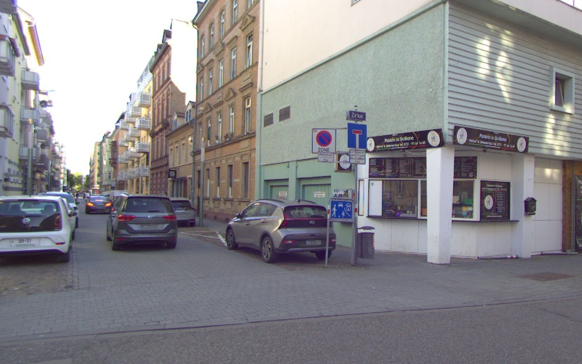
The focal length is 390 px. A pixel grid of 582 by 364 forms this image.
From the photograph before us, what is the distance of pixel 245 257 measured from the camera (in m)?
10.0

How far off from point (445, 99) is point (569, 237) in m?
7.37

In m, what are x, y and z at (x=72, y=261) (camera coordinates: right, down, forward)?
(-4.95, 1.74, 8.98)

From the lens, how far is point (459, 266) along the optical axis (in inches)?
363

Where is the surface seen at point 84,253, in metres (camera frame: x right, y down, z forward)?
(-5.36, 1.78, 10.28)

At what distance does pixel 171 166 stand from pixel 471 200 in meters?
30.2

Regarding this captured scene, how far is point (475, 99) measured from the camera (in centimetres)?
993

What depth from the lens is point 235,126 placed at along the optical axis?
72.0ft

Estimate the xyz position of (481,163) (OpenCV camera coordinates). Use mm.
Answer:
(5395, -495, 10939)

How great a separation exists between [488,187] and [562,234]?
4016mm

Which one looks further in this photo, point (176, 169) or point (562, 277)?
point (176, 169)

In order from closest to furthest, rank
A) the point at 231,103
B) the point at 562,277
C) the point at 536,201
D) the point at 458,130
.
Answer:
the point at 562,277 < the point at 458,130 < the point at 536,201 < the point at 231,103

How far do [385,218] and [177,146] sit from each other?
26.4 m

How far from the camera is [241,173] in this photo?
21260 millimetres

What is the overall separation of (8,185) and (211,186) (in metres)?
13.5

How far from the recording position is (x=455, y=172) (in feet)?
36.1

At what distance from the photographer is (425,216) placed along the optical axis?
32.5 feet

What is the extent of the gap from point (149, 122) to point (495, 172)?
4223cm

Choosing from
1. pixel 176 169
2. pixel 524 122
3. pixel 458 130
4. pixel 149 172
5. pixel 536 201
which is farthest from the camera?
pixel 149 172

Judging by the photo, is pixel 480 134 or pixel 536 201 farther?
pixel 536 201

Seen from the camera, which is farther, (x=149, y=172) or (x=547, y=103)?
(x=149, y=172)

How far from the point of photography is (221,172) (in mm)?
23931

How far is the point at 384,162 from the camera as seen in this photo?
11727mm
